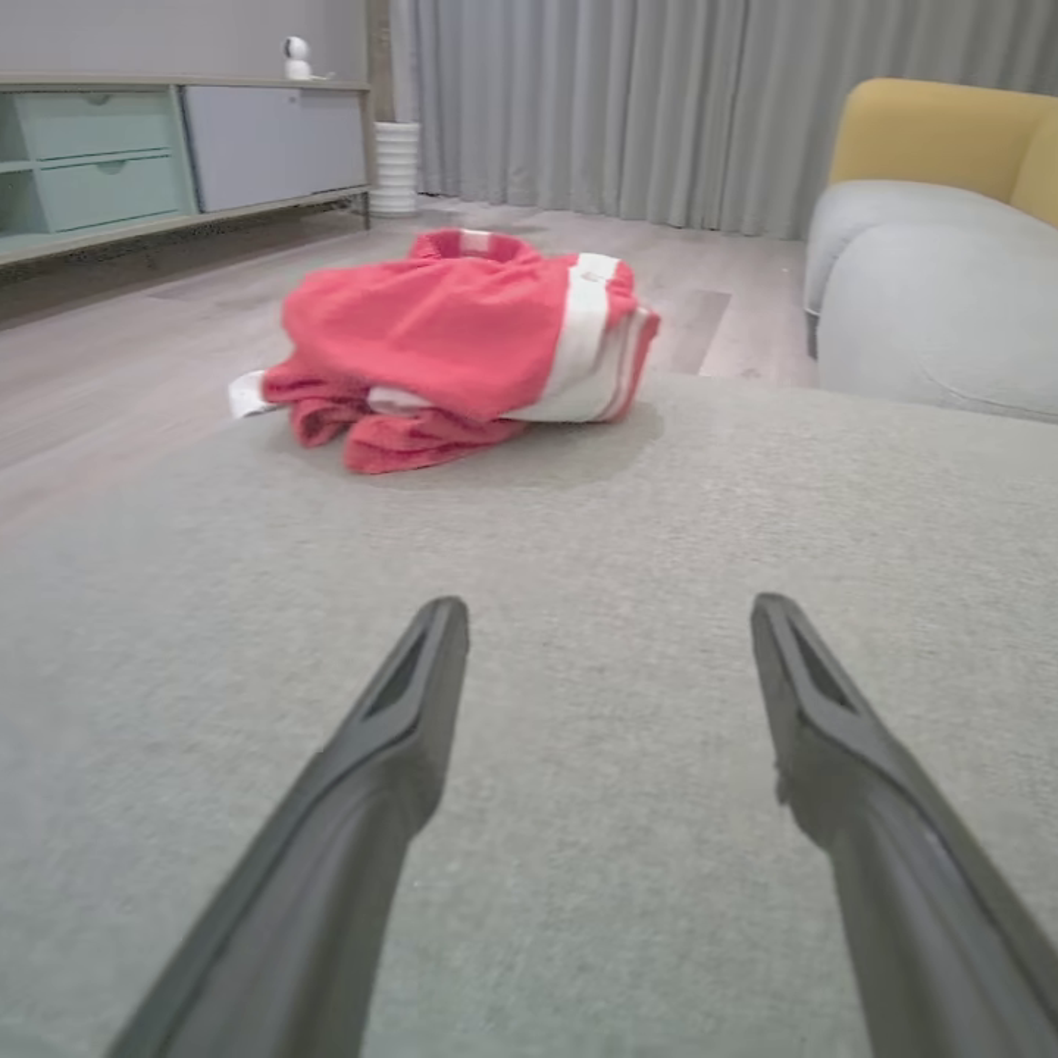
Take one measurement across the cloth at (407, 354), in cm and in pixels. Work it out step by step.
Real span ≈ 19.5 cm
Edge pixels: (262, 390), (636, 298)
Span in pixels = sqrt((636 - 262)^2 + (390 - 298)^2) = 385 px
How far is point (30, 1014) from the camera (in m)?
0.162
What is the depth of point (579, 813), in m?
0.195
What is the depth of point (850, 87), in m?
3.169
